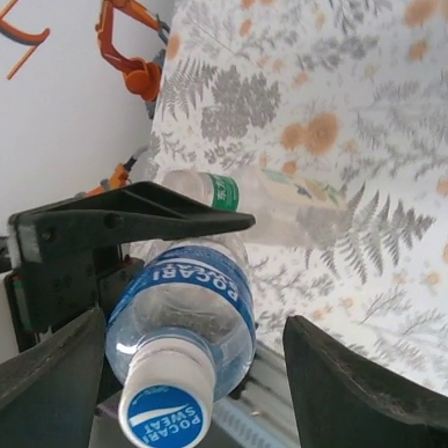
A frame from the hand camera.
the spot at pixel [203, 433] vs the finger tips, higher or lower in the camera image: lower
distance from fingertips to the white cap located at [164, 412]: 30 millimeters
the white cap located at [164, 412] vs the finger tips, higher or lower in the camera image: lower
